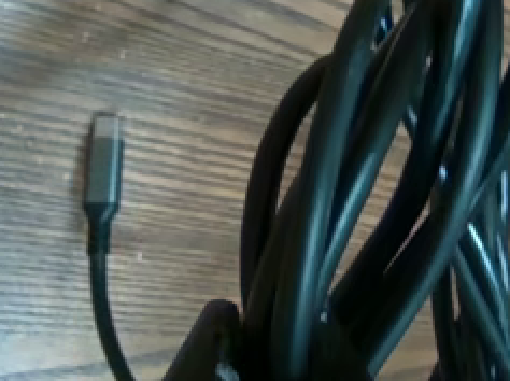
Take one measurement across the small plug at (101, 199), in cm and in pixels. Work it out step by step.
Real size ≈ 4.6 cm
Endpoints: (97, 253), (108, 116)
Size in the image = √((108 - 97)² + (253 - 116)²) = 137 px
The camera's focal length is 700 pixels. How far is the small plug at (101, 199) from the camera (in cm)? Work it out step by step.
Depth = focal length × real size / size in the image = 700 × 4.6 / 137 = 23.5 cm
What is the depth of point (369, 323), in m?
0.09
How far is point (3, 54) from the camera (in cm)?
20.7
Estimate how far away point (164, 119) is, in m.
0.23
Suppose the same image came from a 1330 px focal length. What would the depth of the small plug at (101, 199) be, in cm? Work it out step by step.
Depth = focal length × real size / size in the image = 1330 × 4.6 / 137 = 44.7 cm
